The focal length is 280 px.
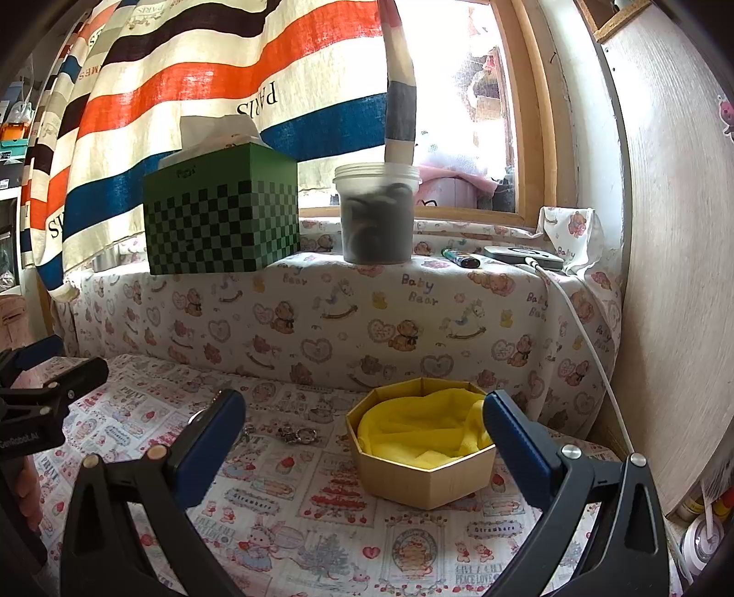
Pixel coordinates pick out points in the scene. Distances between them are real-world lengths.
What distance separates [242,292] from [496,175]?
1.434ft

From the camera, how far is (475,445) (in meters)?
0.18

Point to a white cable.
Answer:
(548,277)

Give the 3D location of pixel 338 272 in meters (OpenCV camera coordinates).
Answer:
(-0.026, -0.037, 0.276)

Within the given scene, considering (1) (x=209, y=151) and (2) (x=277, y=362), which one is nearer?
(1) (x=209, y=151)

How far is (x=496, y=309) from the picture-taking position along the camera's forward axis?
258mm

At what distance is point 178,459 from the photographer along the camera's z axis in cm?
5.7

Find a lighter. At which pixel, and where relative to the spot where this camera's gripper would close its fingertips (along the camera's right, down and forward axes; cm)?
[460, 258], offset (9.8, -9.0, 14.9)

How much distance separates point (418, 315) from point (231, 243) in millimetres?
202

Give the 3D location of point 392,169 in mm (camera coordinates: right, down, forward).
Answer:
(26, -138, 252)

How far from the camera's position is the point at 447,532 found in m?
0.14

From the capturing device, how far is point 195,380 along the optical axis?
0.31 meters

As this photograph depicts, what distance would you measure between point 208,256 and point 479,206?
1.432ft

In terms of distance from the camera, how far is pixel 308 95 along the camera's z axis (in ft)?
0.86

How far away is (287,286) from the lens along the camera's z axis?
0.945 ft

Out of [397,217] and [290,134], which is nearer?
[397,217]

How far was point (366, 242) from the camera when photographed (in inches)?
11.07

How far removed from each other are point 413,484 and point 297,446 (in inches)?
4.63

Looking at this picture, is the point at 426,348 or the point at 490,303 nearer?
the point at 490,303

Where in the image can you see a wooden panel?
(679, 276)
